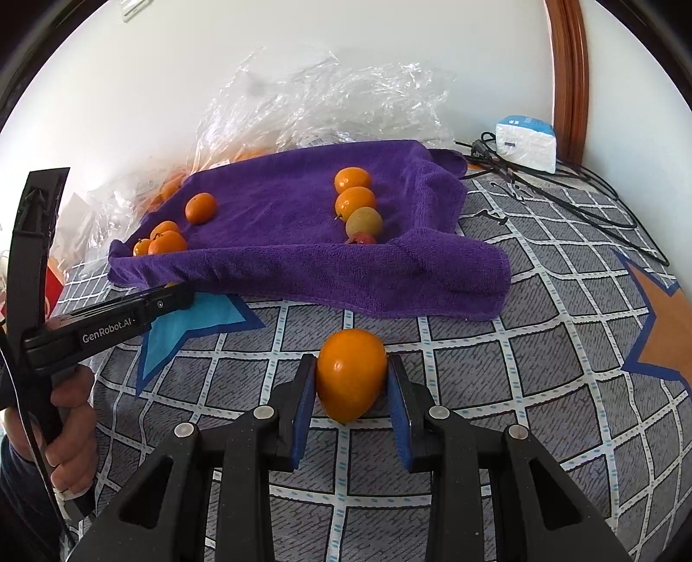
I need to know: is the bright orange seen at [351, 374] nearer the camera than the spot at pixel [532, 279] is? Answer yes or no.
Yes.
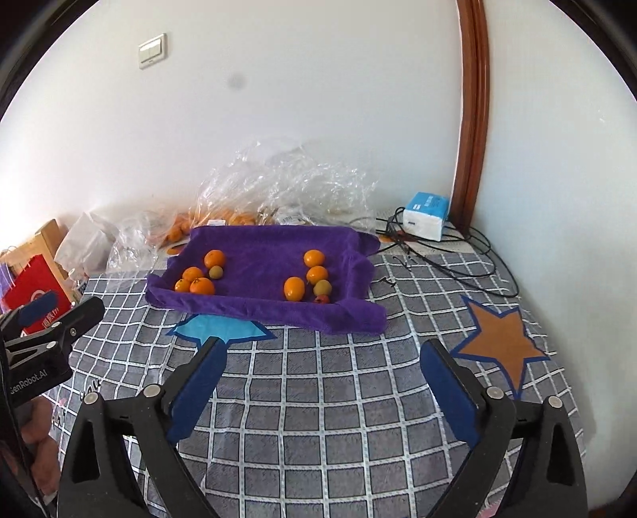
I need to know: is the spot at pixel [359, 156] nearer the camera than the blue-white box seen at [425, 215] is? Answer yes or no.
No.
